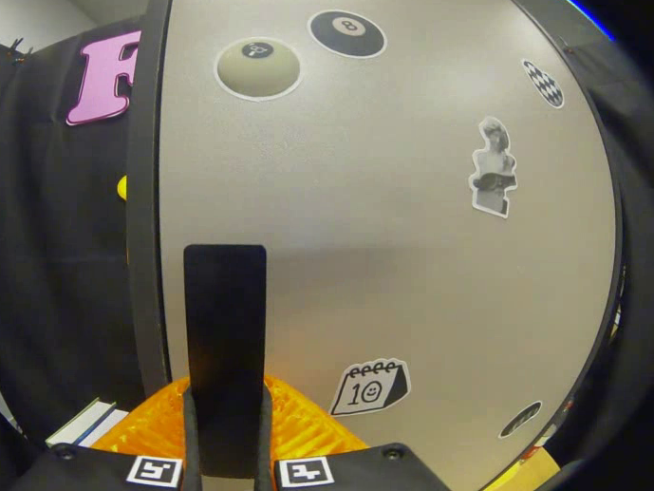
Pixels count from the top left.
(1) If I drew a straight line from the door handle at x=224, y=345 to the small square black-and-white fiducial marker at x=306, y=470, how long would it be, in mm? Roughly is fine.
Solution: I'd say 59 mm.
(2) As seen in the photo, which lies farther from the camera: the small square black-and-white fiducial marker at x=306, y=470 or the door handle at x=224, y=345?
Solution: The more distant is the door handle.
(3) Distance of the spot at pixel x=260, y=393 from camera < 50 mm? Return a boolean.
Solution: false
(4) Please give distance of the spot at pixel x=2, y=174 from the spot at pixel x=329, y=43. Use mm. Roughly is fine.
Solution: Roughly 894 mm in a straight line.
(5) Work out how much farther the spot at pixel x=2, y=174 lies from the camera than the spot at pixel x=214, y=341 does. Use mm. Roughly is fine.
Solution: by 355 mm
